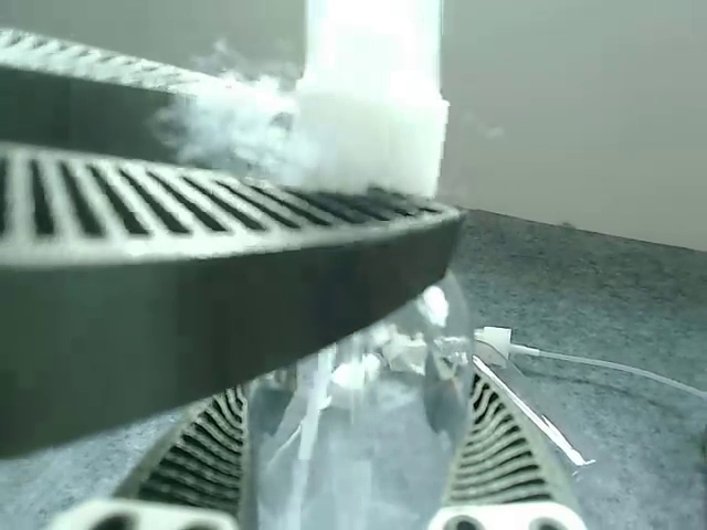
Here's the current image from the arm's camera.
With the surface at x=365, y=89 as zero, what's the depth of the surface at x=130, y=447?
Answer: Relative to the surface at x=365, y=89, the surface at x=130, y=447 is further back by 176mm.
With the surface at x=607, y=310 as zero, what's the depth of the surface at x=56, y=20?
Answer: Relative to the surface at x=607, y=310, the surface at x=56, y=20 is further back by 193mm.
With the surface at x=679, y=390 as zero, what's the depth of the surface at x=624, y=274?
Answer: Relative to the surface at x=679, y=390, the surface at x=624, y=274 is further back by 101mm.
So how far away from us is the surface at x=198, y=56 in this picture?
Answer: In camera coordinates, the surface at x=198, y=56 has a depth of 509mm.
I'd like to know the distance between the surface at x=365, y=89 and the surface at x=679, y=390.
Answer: The distance of the surface at x=365, y=89 from the surface at x=679, y=390 is about 298mm.
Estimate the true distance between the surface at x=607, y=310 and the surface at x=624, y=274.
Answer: Straight-line distance, the surface at x=607, y=310 to the surface at x=624, y=274: 56mm.
